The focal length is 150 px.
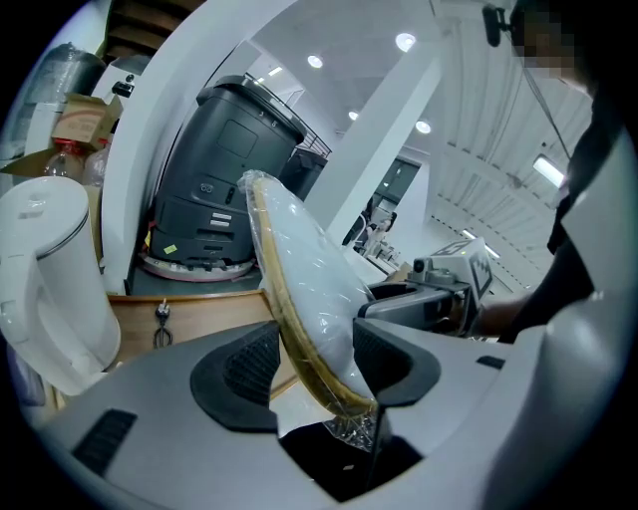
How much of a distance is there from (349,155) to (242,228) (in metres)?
0.705

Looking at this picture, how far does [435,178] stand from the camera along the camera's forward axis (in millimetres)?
2349

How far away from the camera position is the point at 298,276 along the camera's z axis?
0.106 m

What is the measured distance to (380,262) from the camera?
2.270m

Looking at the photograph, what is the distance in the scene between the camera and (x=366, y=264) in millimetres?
1283

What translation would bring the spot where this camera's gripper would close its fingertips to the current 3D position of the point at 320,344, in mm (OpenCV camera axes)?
(-6, 9, -20)

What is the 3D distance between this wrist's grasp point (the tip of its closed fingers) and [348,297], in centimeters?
2.4

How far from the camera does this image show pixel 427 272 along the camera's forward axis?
16.9cm

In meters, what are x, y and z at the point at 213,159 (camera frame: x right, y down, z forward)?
(-0.436, -0.383, 0.502)

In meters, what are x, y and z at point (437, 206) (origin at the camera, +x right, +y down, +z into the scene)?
(3.419, -1.254, 3.537)

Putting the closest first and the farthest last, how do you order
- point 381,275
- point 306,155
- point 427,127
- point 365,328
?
point 365,328
point 306,155
point 381,275
point 427,127

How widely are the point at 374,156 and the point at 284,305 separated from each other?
777 millimetres

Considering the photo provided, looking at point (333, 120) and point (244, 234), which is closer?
point (244, 234)

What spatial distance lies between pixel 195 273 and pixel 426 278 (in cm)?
95.1

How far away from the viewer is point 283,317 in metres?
0.094

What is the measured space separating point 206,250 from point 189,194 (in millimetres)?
312

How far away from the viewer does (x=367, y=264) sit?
51.51 inches

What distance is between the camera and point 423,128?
3.325 m

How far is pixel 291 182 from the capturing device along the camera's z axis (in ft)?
3.522

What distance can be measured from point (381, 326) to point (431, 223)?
5.917 m

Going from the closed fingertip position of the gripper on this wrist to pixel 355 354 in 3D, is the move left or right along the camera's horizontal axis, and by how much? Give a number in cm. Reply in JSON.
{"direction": "right", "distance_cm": 1.8}

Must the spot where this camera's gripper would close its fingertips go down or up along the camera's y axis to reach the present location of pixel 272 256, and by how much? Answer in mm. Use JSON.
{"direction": "up", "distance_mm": 49}

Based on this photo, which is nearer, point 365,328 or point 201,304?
point 365,328

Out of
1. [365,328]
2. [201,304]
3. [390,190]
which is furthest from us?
[390,190]

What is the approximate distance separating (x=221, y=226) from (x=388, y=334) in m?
0.844

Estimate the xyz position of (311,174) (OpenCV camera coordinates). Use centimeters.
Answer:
(-4.3, -55.4, 102.9)

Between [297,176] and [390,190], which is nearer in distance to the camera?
[297,176]
